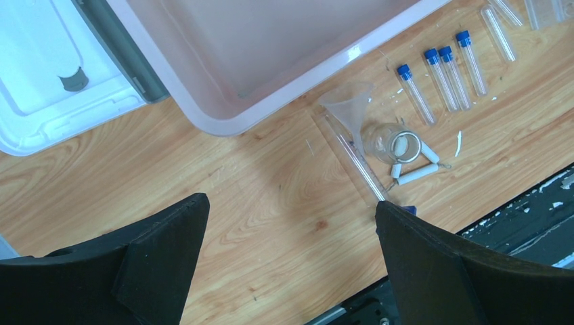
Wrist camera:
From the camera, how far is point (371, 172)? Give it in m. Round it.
0.38 m

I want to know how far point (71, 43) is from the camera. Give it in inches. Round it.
13 in

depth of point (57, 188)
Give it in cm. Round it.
36 cm

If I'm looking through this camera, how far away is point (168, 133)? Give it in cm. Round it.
35 cm

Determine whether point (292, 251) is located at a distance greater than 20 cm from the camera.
Yes

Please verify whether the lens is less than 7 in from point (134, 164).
No

